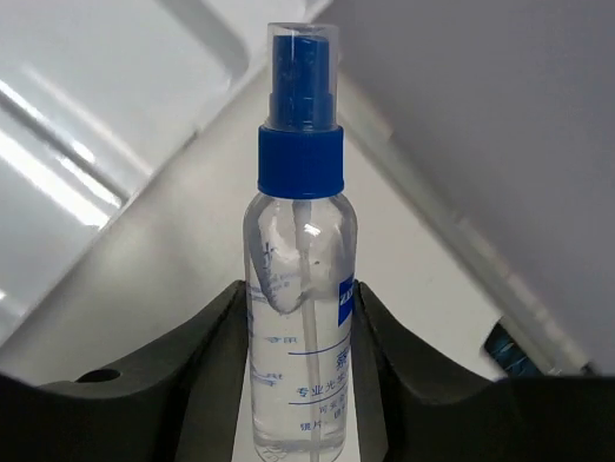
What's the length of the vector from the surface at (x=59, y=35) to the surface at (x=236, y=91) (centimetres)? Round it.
9 cm.
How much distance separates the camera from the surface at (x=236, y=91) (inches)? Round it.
10 in.
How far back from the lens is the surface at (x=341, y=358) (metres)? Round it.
0.13 m.
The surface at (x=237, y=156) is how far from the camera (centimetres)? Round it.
28 cm.
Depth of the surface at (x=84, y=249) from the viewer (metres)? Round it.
0.25 m.
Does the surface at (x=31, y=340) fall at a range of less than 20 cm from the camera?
No.
